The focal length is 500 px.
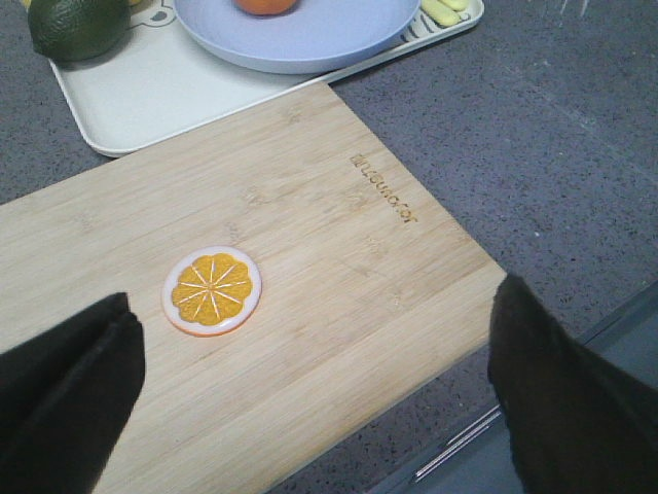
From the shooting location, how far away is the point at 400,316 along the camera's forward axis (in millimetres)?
295

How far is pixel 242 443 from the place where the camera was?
253 millimetres

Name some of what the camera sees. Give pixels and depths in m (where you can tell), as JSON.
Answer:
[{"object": "plate", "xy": [309, 35], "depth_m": 0.475}, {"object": "orange", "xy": [265, 5]}]

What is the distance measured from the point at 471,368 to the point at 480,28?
0.34 m

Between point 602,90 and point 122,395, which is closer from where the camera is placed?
point 122,395

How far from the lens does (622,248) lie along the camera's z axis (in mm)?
332

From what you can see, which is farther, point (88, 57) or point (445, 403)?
point (88, 57)

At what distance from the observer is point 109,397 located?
88 millimetres

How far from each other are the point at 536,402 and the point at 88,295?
0.905ft

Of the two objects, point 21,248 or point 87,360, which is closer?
point 87,360

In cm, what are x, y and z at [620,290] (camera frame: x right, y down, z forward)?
(18.0, 4.1, 31.4)

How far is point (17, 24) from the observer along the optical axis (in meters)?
0.49

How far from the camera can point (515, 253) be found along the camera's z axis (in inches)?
13.02

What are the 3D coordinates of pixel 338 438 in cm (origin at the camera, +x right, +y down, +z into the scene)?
(0.4, 10.9, 25.7)

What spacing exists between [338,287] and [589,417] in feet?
0.77

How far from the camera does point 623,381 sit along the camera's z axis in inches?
2.86

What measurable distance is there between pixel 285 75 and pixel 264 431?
0.30 metres

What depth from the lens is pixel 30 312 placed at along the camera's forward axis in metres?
0.29
